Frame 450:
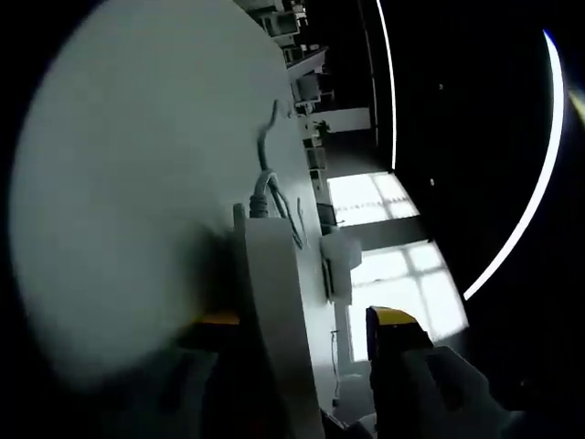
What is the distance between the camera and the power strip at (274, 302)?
3.3 in
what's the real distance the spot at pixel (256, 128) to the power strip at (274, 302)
8.1 in
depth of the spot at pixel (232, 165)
5.7 in
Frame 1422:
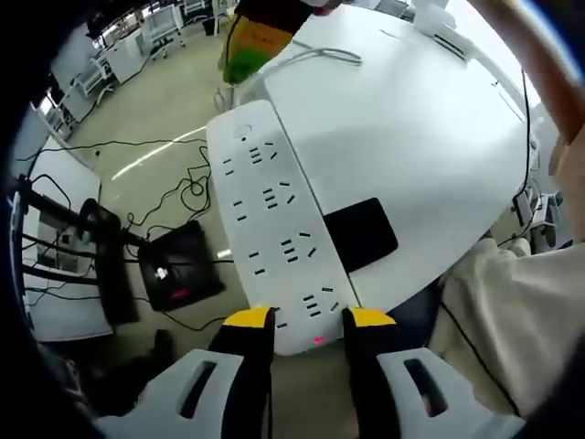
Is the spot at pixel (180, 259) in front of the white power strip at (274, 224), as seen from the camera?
no
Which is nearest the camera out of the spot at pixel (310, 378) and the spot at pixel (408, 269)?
the spot at pixel (408, 269)
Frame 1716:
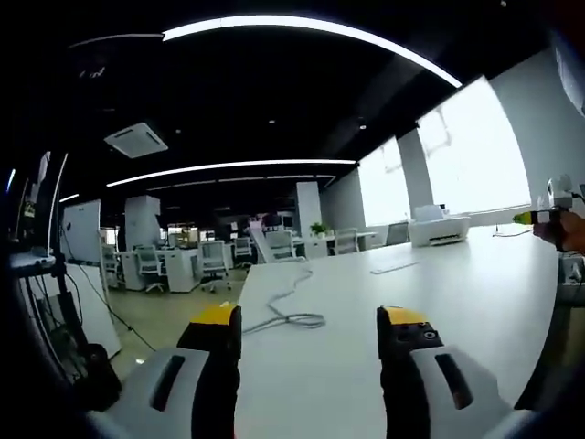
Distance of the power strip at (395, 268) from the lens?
25.2 in
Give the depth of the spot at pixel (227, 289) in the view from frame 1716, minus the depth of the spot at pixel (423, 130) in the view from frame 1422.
115.9 in
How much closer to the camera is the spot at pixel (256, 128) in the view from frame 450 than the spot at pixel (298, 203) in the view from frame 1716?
218.2 in
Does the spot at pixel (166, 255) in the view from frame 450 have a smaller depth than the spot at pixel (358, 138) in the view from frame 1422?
yes
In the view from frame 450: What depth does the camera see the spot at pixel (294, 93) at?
95.6 in
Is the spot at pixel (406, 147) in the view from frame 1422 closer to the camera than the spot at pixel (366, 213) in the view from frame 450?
yes
